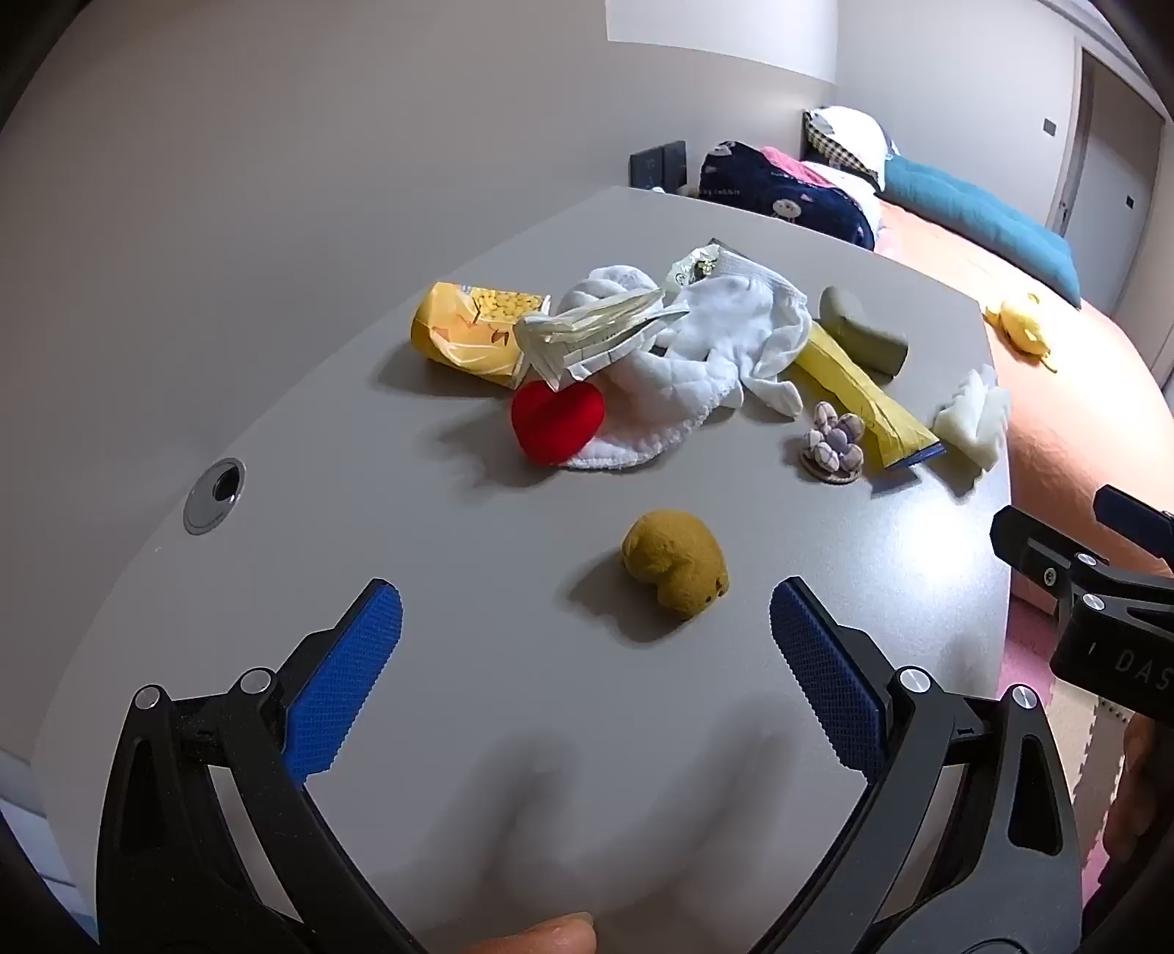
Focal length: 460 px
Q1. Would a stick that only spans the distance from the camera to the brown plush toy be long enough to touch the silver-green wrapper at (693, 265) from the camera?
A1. No.

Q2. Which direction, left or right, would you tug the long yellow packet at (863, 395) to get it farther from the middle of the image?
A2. Right.

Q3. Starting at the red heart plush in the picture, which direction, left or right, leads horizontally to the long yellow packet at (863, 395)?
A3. Right.

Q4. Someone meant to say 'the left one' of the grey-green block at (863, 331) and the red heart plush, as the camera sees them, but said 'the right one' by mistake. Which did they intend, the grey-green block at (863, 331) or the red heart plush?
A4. The red heart plush.

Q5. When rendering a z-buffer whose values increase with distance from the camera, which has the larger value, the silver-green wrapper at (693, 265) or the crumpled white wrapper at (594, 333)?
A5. The silver-green wrapper.

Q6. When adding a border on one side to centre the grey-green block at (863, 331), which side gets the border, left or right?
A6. Right.

